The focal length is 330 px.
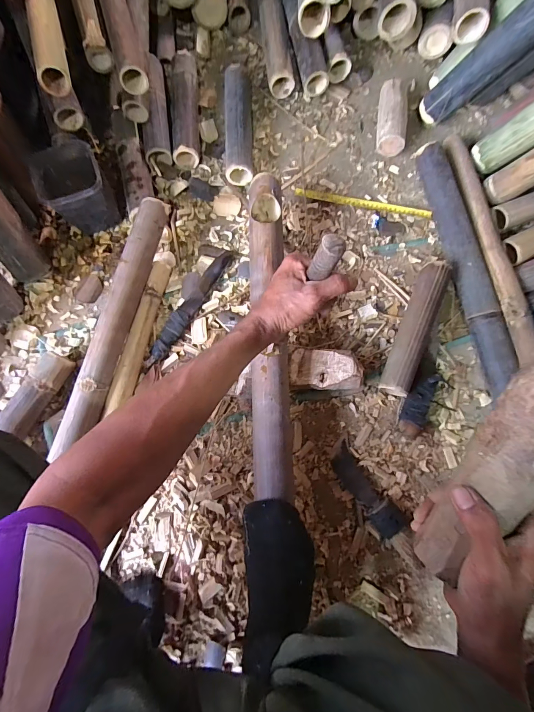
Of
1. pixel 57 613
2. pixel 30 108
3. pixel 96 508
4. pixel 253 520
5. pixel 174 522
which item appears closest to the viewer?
pixel 57 613

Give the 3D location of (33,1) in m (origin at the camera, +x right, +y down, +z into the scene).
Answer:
(-0.382, -0.579, 0.541)

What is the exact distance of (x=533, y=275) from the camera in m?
0.608

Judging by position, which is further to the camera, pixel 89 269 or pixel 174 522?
pixel 89 269

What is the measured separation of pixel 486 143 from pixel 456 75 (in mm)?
144

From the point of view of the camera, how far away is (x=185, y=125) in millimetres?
685

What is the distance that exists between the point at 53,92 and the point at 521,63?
841 mm

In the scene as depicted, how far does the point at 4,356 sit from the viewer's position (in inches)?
24.90

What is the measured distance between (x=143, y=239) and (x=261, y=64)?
546mm

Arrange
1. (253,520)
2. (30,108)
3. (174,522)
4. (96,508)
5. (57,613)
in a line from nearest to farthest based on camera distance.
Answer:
1. (57,613)
2. (96,508)
3. (253,520)
4. (174,522)
5. (30,108)

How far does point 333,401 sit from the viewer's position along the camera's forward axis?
24.61 inches

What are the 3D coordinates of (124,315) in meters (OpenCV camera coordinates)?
(-0.255, -0.072, 0.592)

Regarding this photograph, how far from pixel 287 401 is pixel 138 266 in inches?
14.16

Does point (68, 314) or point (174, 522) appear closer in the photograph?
point (174, 522)

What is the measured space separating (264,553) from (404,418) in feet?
1.088

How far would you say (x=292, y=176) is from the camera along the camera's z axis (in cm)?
72.9

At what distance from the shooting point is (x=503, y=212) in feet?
2.154

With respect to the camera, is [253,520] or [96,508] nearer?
[96,508]

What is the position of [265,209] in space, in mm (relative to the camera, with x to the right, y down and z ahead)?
(-3, -287, 647)

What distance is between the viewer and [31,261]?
60.4 centimetres

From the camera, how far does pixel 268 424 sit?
20.65 inches

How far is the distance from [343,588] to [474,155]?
2.890ft

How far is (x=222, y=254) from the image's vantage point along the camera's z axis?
673 mm
